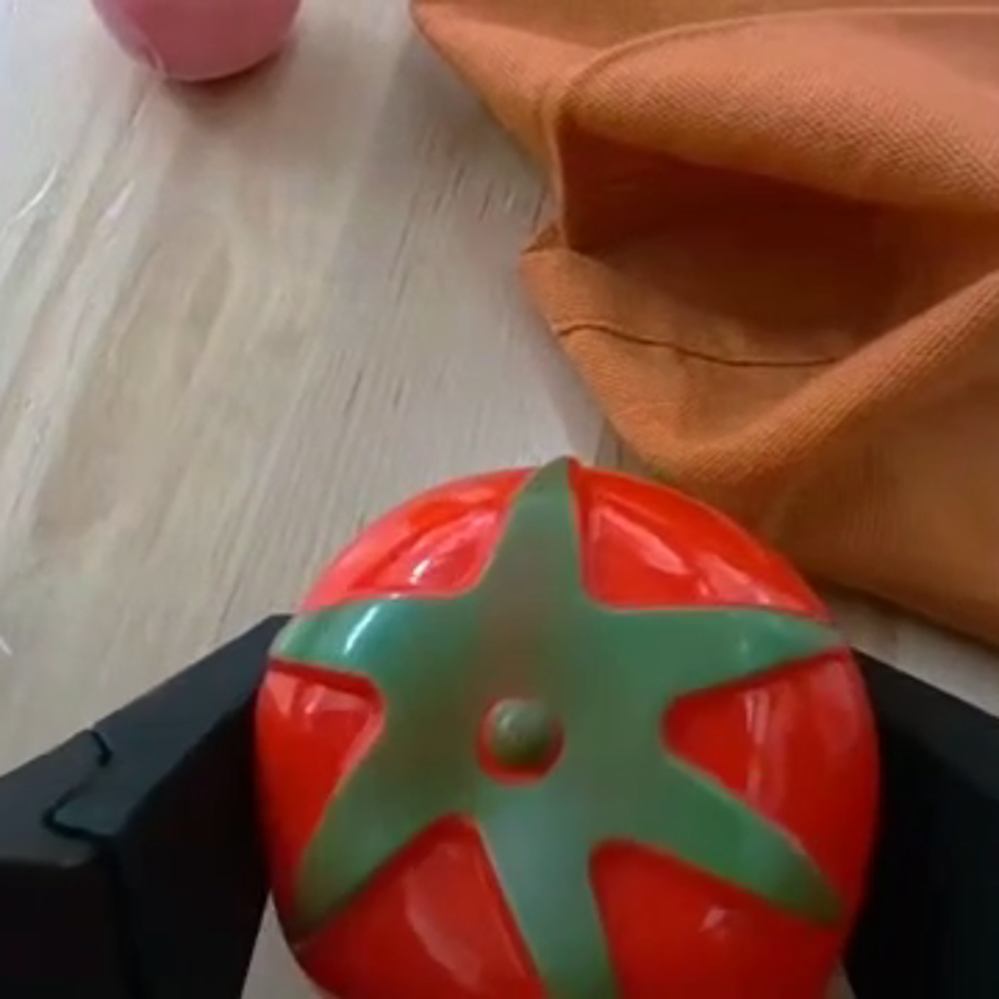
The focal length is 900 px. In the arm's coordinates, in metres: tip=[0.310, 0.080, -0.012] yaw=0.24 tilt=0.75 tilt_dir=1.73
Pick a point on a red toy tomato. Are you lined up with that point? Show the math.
Red toy tomato: at (561, 728)
Going straight down, the gripper lands at: (546, 664)
Gap right in the picture ~ -0.004 m
Gap up in the picture ~ -0.013 m
Picture right, in the arm's axes = (cos(yaw), sin(yaw)) = (cos(0.24), sin(0.24)) = (0.971, 0.238)
Picture up, in the arm's axes = (-sin(yaw), cos(yaw)) = (-0.238, 0.971)
Move = gap right * picture right + gap up * picture up = -0.004 * (0.971, 0.238) + (-0.013) * (-0.238, 0.971) = (-0.001, -0.014) m
New position = tip + move = (0.310, 0.080) + (-0.001, -0.014) = (0.309, 0.066) m
Distance to move = sqrt((-0.001)**2 + (-0.014)**2) = 0.014 m
Lined up (within 0.02 m)? 0.014 < 0.02, so yes
